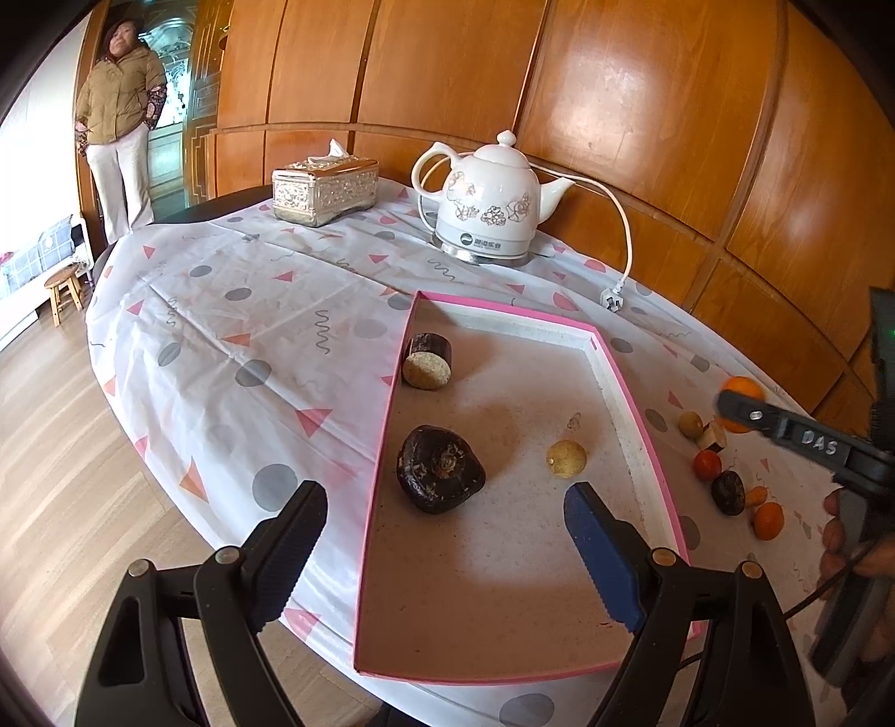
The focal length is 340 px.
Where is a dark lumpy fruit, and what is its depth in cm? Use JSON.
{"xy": [439, 470], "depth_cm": 17.8}
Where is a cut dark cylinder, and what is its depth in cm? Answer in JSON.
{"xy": [427, 362], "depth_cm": 23.7}
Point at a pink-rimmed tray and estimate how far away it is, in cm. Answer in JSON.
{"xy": [483, 591], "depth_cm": 15.5}
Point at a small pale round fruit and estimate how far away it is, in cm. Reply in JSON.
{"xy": [566, 458], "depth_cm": 20.3}
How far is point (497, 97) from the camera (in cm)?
42.5
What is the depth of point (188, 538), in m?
0.170
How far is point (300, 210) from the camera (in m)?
0.461
